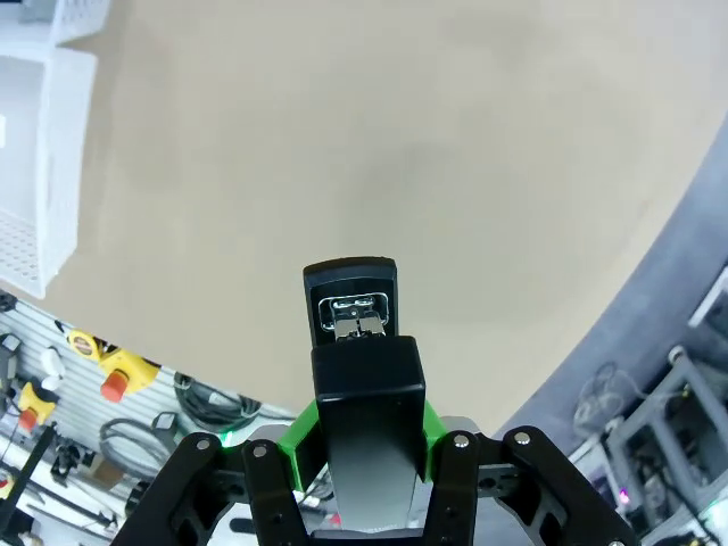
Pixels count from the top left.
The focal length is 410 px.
The picture puts the spot at [242, 413] at a depth of 60.7cm.
How much farther the spot at [129, 429] is than the spot at [240, 357] from the camera: 31.0cm.
The distance between the camera and the spot at [46, 74] comes out to 18.9cm.
The spot at [97, 34] appears at a camera distance of 23.7cm.
The picture puts the spot at [396, 248] at a depth of 33.9cm.
Straight-line distance, the spot at [242, 413] to the spot at [428, 461]: 56.0cm.
The camera sees the spot at [428, 461] at a depth of 11.2cm.
